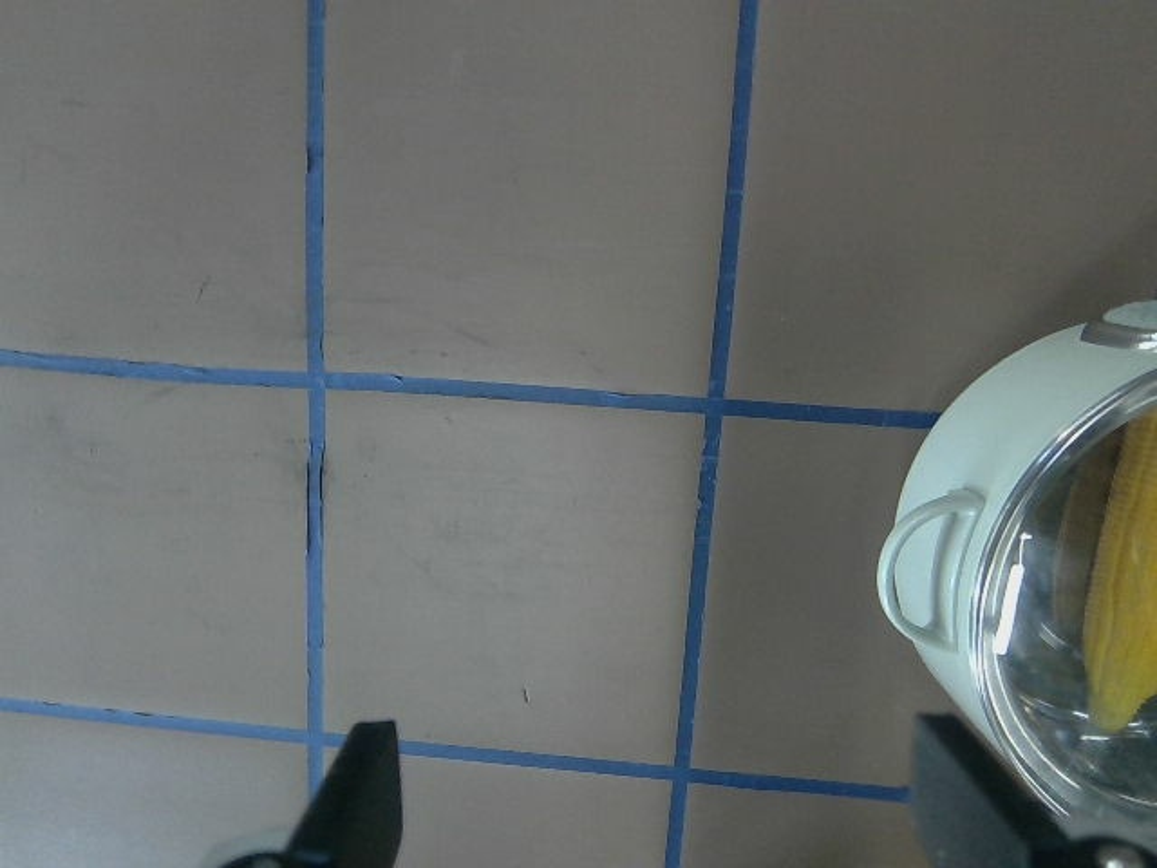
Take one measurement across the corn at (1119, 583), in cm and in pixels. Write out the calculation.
True size ≈ 14.2 cm
Edges: (1119, 458), (1119, 727)
Size in pixels = 727 − 458 = 269 px
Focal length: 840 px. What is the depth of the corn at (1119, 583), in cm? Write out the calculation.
Distance from the camera = focal length × true size / size in pixels = 840 × 14.2 / 269 = 44.3 cm
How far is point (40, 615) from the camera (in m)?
0.553
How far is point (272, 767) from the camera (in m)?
0.559
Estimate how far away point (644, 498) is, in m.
0.505
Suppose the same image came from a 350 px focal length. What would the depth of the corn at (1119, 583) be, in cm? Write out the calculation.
Distance from the camera = focal length × true size / size in pixels = 350 × 14.2 / 269 = 18.5 cm
